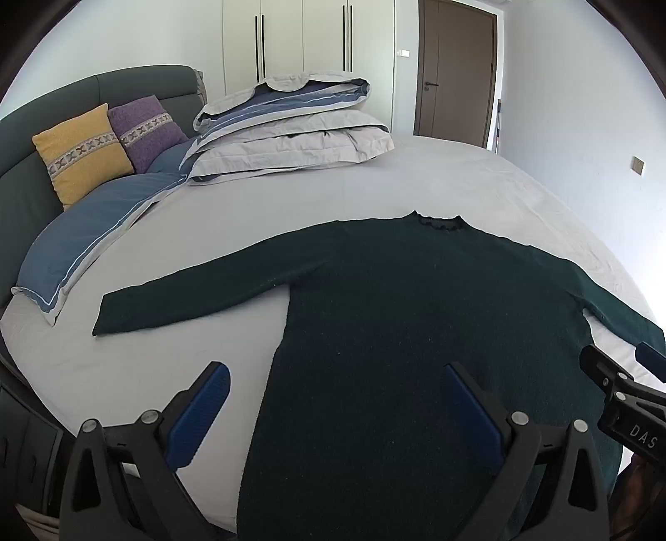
Of the folded duvet located at (291,125) and the dark green long-sleeved sweater located at (416,312), which sits deeper in the scene? folded duvet
Estimate the depth separation of the bed sheet located at (375,183) relative to the spot at (224,355). In centimeters, please. Number only. 39.3
Looking at this photo, what's the depth of the spot at (324,411), in centimeters? Number only. 22.4
For the spot at (444,246) and the spot at (207,328), how much farther from the camera is the first, in centimeters? Number only. 10.8
How distant is the bed sheet located at (375,183) from the dark green long-sleeved sweater located at (416,312), in centimeters? Number only. 48.3
